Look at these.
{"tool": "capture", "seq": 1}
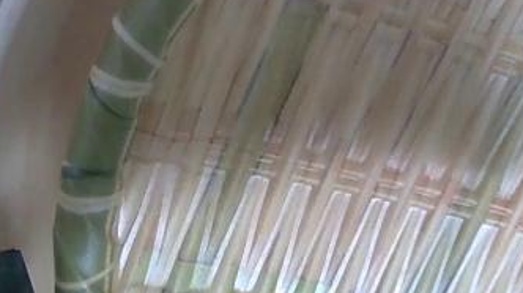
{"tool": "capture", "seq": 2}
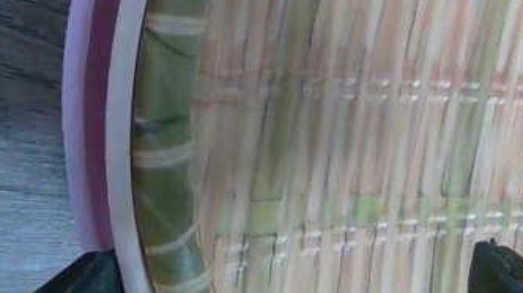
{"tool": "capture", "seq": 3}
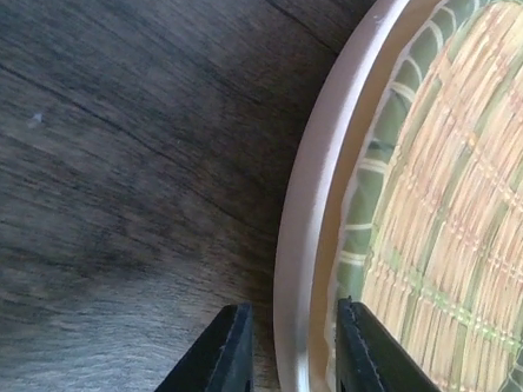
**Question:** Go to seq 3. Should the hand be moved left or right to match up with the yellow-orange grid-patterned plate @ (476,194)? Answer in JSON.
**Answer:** {"answer": "right"}

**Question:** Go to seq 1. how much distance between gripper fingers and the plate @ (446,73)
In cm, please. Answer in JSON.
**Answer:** {"answer_cm": 4.1}

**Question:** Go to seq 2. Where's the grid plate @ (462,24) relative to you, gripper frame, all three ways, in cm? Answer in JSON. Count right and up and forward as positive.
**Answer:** {"right_cm": 3.5, "up_cm": 2.3, "forward_cm": 5.2}

